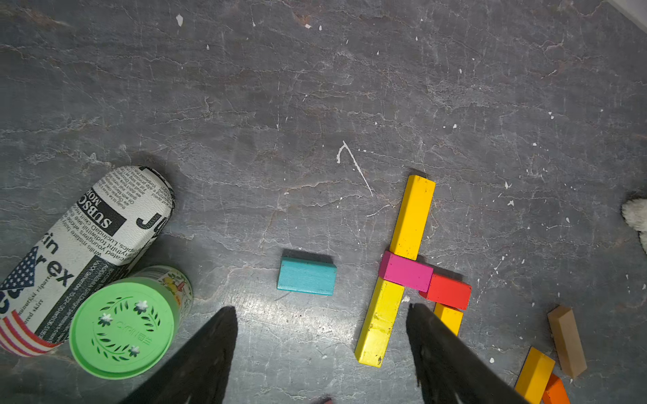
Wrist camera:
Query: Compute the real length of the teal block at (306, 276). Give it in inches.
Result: Roughly 2.4in.
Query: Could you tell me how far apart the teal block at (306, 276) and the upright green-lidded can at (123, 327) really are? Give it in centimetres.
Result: Straight line: 15.0cm.
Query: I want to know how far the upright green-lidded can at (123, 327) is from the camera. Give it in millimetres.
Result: About 171mm from the camera.
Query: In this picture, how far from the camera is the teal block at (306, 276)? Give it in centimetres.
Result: I'd say 23.6cm.
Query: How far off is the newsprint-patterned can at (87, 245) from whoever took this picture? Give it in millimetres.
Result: The depth is 175mm.
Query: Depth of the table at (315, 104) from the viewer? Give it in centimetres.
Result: It's 25.5cm away.
